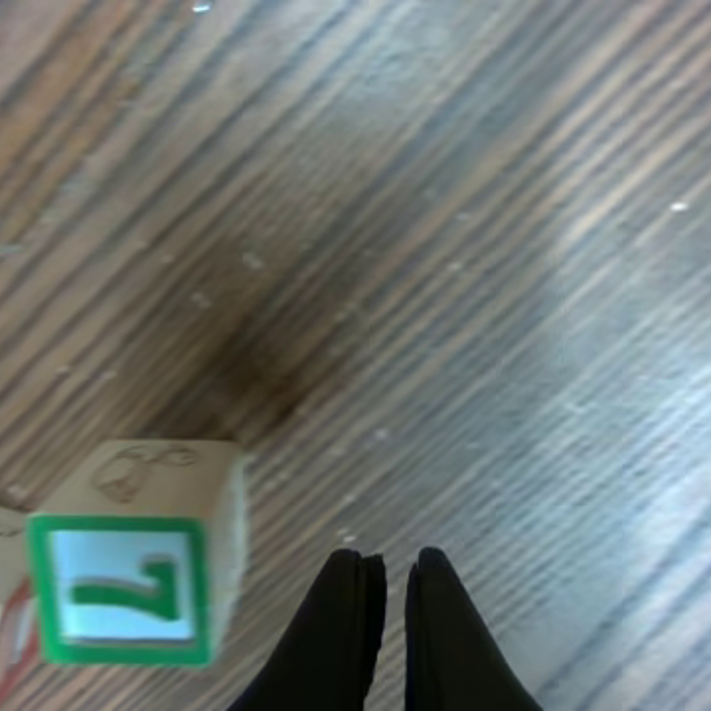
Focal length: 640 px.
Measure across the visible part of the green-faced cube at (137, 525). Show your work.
True span ≈ 4.0 cm
Edge pixels: (137, 441), (137, 662)
Apparent span = 662 - 441 = 221 px
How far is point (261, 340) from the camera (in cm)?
12.6
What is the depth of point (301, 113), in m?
0.115
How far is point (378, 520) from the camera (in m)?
0.137
